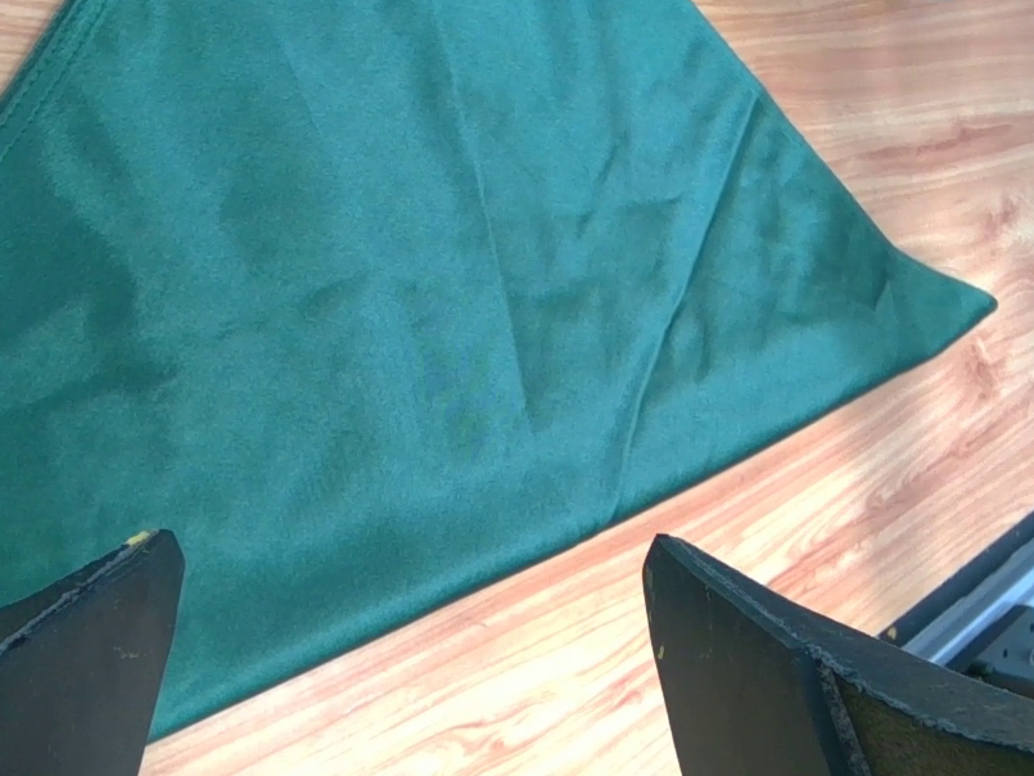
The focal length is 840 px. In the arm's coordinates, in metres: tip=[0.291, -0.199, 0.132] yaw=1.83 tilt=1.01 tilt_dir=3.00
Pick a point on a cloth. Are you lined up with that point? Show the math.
Cloth: at (388, 265)
Where the gripper would land if lowered vertically: (198, 516)
Gap right in the image ≈ 0.064 m
Gap up in the image ≈ 0.084 m
Image right, in the arm's axes = (cos(yaw), sin(yaw)) = (cos(1.83), sin(1.83)) = (-0.256, 0.967)
Image up, in the arm's axes = (-sin(yaw), cos(yaw)) = (-0.967, -0.256)
Move = gap right × image right + gap up × image up = 0.064 × (-0.256, 0.967) + 0.084 × (-0.967, -0.256) = (-0.098, 0.040) m
New position = tip + move = (0.291, -0.199) + (-0.098, 0.040) = (0.193, -0.159) m
Length of the move = √((-0.098)² + 0.040²) = 0.106 m
Lined up (within 0.02 m)? 0.106 ≥ 0.02, so no
